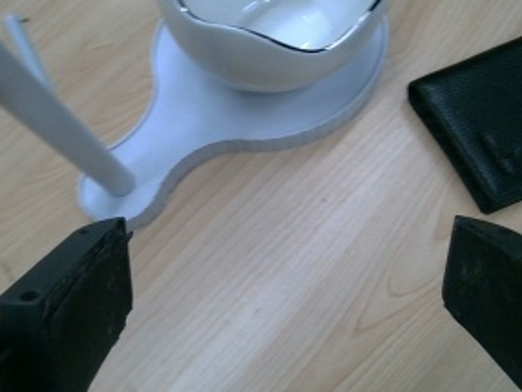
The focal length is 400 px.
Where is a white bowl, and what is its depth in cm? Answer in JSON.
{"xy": [269, 42], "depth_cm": 19.0}
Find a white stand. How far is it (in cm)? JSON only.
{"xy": [208, 119], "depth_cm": 26.4}
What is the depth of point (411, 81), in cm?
26.4
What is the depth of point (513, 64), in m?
0.239
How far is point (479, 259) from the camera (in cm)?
8.4
